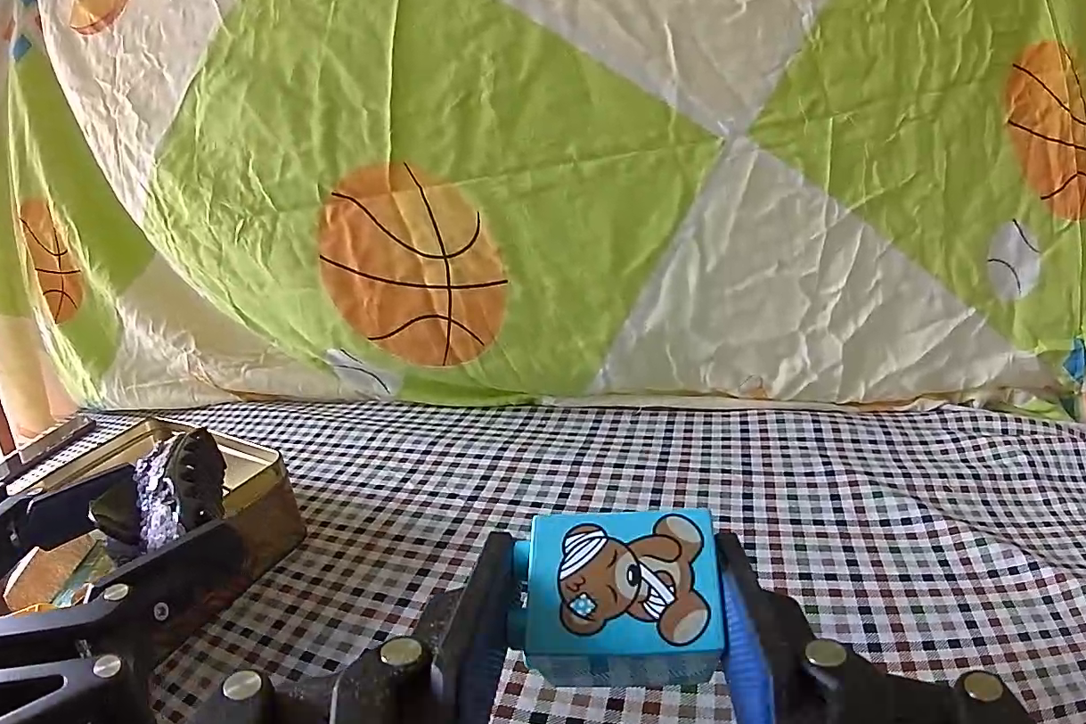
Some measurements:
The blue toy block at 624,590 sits 0.10 m from the camera.
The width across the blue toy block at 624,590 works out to 0.04 m.
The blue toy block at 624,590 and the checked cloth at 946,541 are 0.25 m apart.
